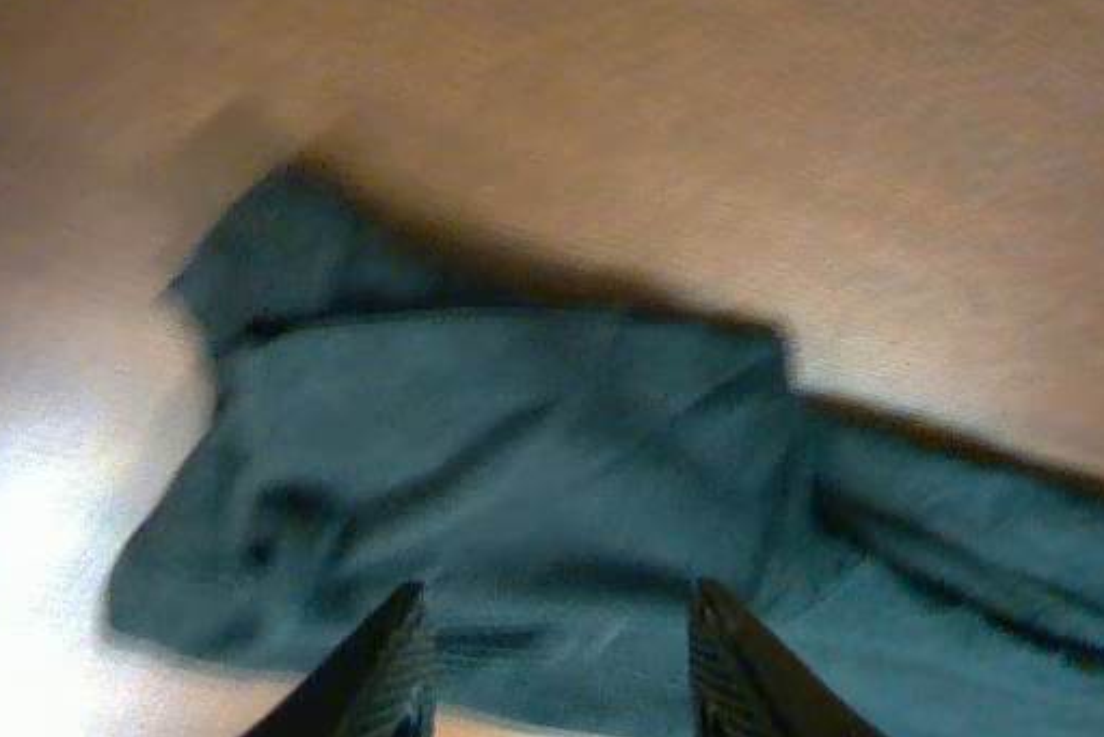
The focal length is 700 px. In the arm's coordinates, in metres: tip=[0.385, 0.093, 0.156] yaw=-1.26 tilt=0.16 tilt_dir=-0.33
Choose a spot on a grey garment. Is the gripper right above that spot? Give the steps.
Grey garment: at (543, 457)
Spot straight below the gripper: (523, 322)
Error right in the picture: about 0.007 m
Error up in the picture: about -0.048 m
Picture right, in the arm's axes = (cos(yaw), sin(yaw)) = (cos(-1.26), sin(-1.26)) = (0.306, -0.952)
Picture up, in the arm's axes = (-sin(yaw), cos(yaw)) = (0.952, 0.306)
Move = error right * picture right + error up * picture up = 0.007 * (0.306, -0.952) + (-0.048) * (0.952, 0.306) = (-0.044, -0.021) m
New position = tip + move = (0.385, 0.093) + (-0.044, -0.021) = (0.341, 0.072) m
Length of the move = sqrt((-0.044)^2 + (-0.021)^2) = 0.049 m
Lined up (within 0.02 m)? 0.049 >= 0.02, so no
